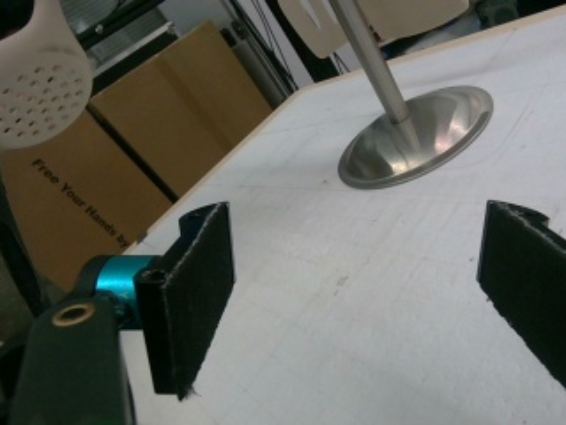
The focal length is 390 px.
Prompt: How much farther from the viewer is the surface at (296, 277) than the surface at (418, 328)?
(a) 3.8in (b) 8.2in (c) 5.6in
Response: (a) 3.8in

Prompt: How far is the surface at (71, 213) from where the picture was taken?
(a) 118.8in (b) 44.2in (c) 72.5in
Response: (c) 72.5in

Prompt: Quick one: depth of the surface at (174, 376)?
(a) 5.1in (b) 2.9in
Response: (b) 2.9in

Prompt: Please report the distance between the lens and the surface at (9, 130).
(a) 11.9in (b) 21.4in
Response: (a) 11.9in

